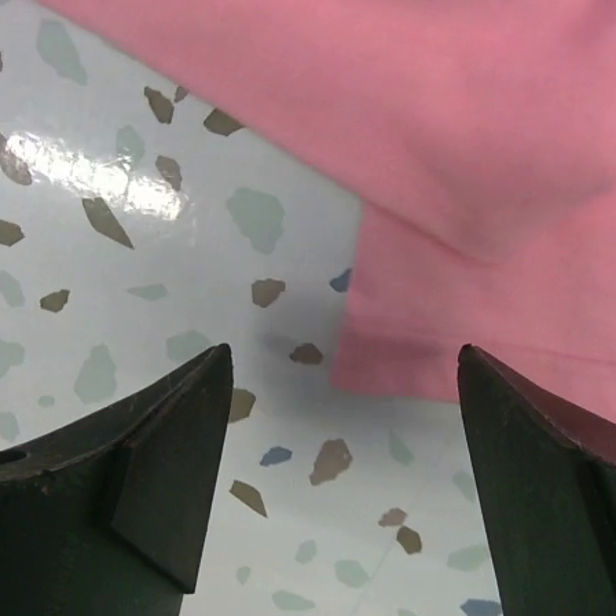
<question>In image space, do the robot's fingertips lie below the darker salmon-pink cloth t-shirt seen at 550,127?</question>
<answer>yes</answer>
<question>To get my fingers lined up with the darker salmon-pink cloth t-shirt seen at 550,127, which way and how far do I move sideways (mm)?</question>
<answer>right by 57 mm</answer>
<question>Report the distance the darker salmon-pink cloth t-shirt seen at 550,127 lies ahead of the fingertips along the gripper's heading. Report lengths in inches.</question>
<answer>1.9 in</answer>
